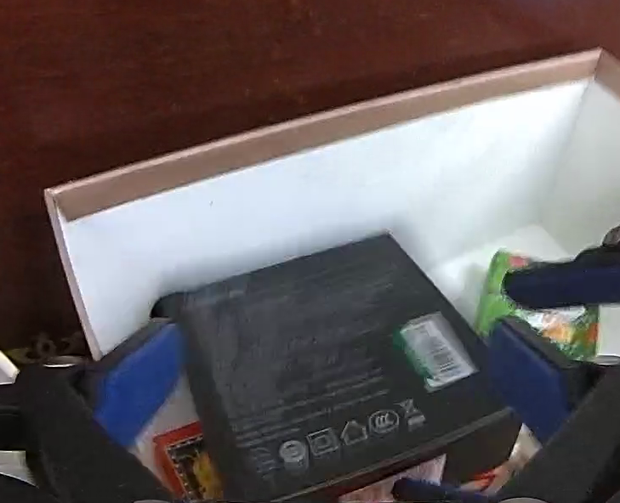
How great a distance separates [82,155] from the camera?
7.91 inches

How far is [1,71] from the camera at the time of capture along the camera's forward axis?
0.552 ft

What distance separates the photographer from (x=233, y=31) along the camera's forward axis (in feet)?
0.651

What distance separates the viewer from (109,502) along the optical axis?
67 millimetres

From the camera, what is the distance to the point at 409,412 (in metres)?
0.202

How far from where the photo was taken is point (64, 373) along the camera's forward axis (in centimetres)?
10.1

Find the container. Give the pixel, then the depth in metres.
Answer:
(312, 147), 0.231 metres

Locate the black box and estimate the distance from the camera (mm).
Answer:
(329,359), 217 mm

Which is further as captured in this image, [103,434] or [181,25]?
[181,25]

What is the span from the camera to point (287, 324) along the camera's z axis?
0.752ft

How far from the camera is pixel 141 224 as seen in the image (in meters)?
0.211

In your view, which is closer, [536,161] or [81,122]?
[81,122]

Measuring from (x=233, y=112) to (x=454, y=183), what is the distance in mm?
117

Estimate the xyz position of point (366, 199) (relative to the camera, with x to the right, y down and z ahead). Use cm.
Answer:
(2.3, -2.2, 26.3)

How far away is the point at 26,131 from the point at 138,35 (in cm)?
4.7

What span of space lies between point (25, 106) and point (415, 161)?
0.517ft

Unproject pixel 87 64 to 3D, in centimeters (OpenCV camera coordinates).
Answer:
(-6.9, -5.6, 18.2)

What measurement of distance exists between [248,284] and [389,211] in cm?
7.3

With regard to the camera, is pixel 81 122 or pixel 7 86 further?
pixel 81 122
